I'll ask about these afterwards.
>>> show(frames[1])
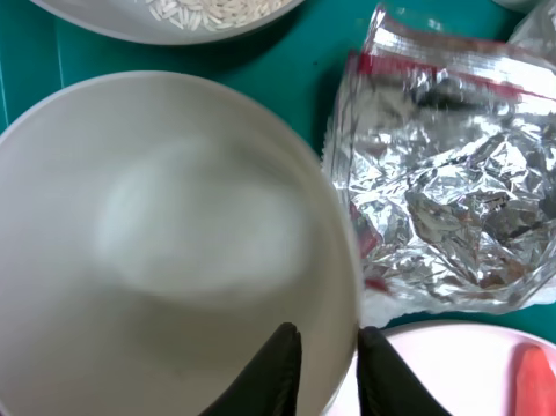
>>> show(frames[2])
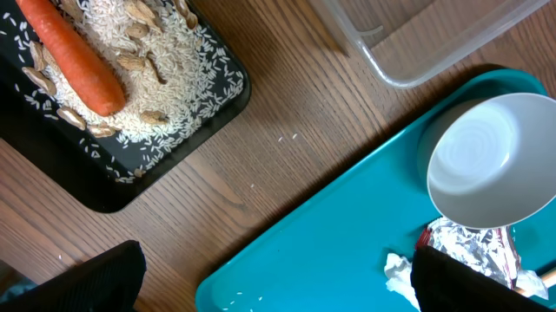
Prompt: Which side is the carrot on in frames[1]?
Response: right

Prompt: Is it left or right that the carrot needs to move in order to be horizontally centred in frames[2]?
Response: right

